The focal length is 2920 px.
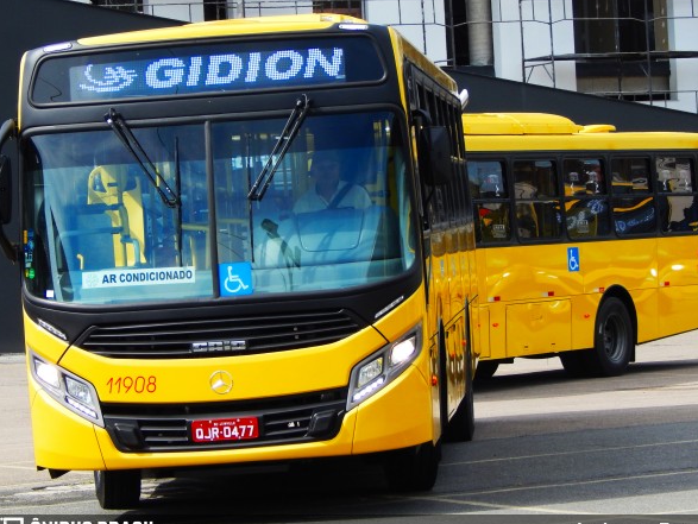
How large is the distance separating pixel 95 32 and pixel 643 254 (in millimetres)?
16372

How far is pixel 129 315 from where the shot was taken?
56.5ft

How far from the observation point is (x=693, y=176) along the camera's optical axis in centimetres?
4202

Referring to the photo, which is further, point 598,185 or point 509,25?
point 509,25

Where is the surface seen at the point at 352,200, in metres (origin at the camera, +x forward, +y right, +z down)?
(17.61, 0.02, -0.37)

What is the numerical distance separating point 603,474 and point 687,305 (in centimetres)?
2107

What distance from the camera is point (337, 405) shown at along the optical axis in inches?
672

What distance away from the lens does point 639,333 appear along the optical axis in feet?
131

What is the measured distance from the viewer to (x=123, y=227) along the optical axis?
17.7 meters

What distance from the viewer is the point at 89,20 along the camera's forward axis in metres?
53.3

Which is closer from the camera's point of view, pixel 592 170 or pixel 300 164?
pixel 300 164

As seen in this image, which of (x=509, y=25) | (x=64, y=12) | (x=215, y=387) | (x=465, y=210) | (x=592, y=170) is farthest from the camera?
(x=509, y=25)

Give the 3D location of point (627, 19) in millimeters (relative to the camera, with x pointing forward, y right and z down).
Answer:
(71638, 6823, -5948)

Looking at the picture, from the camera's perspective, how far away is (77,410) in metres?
17.4

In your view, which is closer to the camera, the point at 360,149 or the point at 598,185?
the point at 360,149

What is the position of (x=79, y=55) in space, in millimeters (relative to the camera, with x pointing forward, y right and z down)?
(18324, -1692, -1297)

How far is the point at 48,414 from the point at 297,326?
169 centimetres

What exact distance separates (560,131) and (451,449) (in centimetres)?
1440

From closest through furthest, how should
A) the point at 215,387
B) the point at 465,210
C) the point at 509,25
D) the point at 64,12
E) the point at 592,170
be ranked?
the point at 215,387 → the point at 465,210 → the point at 592,170 → the point at 64,12 → the point at 509,25

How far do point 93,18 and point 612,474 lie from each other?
34.2 meters

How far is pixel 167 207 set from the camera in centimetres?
1766

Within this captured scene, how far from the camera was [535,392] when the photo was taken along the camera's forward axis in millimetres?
36335

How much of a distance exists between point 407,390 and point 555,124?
21.6 m
